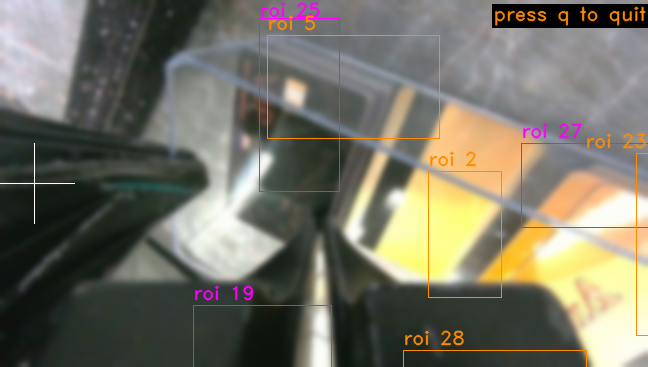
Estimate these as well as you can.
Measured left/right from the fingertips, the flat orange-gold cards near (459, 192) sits 0.060 meters right.
